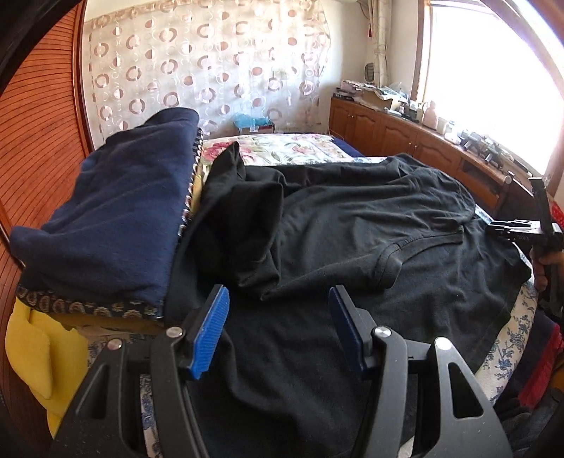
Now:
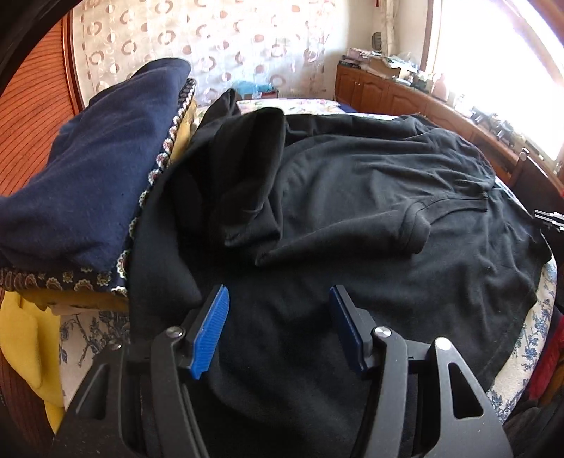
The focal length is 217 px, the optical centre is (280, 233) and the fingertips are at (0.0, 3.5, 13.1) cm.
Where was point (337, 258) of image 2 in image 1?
[323, 294]
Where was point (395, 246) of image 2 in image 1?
[369, 284]
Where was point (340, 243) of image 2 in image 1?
[325, 283]
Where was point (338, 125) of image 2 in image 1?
[328, 176]
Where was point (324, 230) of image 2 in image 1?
[313, 273]
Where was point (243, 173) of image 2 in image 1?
[251, 233]
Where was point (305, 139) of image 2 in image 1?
[299, 191]
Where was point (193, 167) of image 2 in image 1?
[210, 222]
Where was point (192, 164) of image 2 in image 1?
[209, 220]
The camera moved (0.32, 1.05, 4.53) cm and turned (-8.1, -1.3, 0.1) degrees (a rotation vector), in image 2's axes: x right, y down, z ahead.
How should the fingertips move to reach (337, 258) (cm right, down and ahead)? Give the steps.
Same point in image 1: (323, 294)
Lens distortion: too large to triangulate
Depth by eye ≈ 13.7 cm
Right of the camera = (x - centre x) × depth / focal length = (337 - 280) × 13.7 / 217 = 3.6 cm
Down from the camera = (y - centre y) × depth / focal length = (258 - 233) × 13.7 / 217 = 1.6 cm
Offset = (right, down, depth) - fingertips = (3.6, 1.6, 13.7) - (0.0, 3.5, 13.1) = (3.6, -1.9, 0.6) cm
Between the fingers? maybe
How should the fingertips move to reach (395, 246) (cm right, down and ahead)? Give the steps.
Same point in image 1: (369, 284)
Lens distortion: too large to triangulate
Depth by eye ≈ 13.9 cm
Right of the camera ≈ 8.2 cm
Down from the camera ≈ 0.9 cm
Offset = (right, down, depth) - fingertips = (8.2, 0.9, 13.9) - (0.0, 3.5, 13.1) = (8.2, -2.6, 0.8) cm
Between the fingers? no
